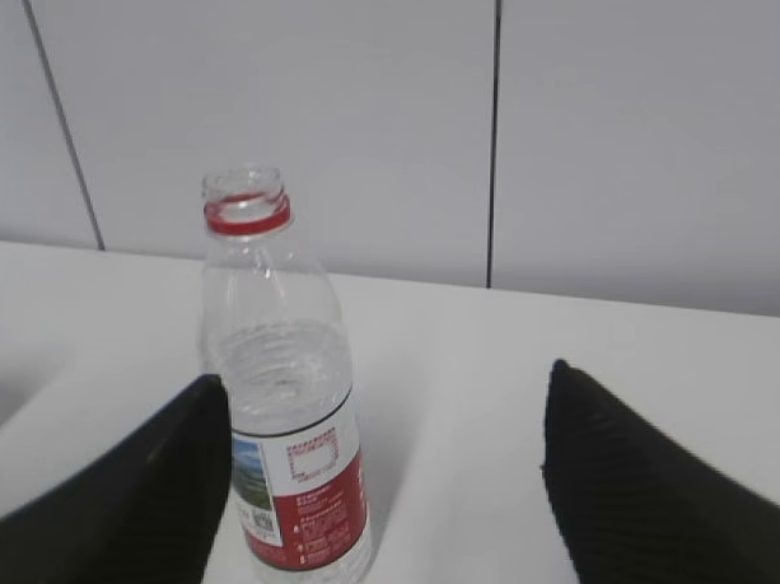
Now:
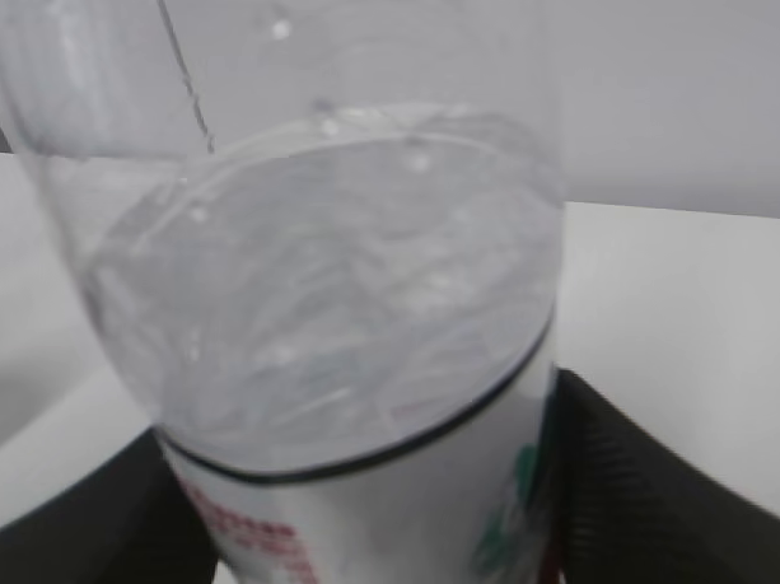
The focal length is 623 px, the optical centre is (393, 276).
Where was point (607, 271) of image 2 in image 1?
[389, 318]
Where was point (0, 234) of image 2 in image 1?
out of view
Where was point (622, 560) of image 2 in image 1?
on the gripper
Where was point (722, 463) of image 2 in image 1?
[437, 405]
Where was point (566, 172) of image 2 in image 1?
[366, 258]
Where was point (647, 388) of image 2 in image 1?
[407, 376]
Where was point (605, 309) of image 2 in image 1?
[388, 339]
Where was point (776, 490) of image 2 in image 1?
[457, 413]
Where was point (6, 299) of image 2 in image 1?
out of view
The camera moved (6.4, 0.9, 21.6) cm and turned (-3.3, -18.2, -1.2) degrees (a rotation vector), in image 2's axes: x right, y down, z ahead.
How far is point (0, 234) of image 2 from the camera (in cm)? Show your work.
In image 1: out of view, so can't triangulate
Depth by eye ≈ 49.0 cm
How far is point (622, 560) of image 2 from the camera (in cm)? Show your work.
In image 1: it moves with the camera, so can't triangulate
Depth by eye ≈ 8.1 cm
